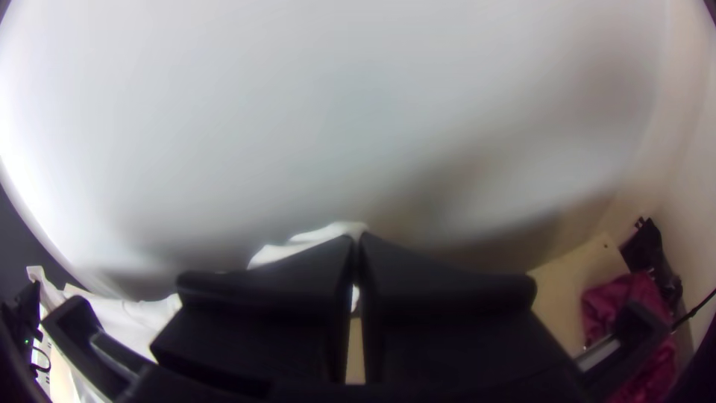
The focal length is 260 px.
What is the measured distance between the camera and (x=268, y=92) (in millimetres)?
196

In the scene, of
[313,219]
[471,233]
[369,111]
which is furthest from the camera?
[471,233]

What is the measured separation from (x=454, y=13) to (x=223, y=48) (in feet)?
0.61

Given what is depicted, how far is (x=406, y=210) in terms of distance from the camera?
0.982ft

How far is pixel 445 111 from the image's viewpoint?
22.4cm

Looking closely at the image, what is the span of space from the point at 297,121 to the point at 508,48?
0.670 ft

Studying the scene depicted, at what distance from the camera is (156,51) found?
0.502 ft

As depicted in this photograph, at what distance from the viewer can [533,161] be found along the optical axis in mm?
276

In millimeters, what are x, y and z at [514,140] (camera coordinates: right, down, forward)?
(178, -35, 252)

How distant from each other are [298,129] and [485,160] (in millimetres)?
204

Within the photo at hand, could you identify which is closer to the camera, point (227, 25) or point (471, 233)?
point (227, 25)

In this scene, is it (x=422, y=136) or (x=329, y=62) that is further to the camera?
(x=422, y=136)

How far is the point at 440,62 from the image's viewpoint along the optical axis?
0.19 m

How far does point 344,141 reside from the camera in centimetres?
23.4

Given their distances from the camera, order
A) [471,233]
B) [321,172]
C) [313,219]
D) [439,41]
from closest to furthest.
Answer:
[439,41], [321,172], [313,219], [471,233]

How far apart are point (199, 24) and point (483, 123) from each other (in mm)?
275

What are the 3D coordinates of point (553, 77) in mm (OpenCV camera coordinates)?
(210, -101, 203)

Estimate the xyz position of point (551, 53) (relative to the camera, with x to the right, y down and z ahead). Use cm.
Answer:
(19.8, -12.1, 18.6)

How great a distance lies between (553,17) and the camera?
0.16 meters

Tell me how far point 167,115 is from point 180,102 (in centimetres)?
2.4

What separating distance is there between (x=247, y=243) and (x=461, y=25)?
35.0 cm

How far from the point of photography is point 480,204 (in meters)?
0.31

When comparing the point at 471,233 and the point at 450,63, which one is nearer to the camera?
the point at 450,63
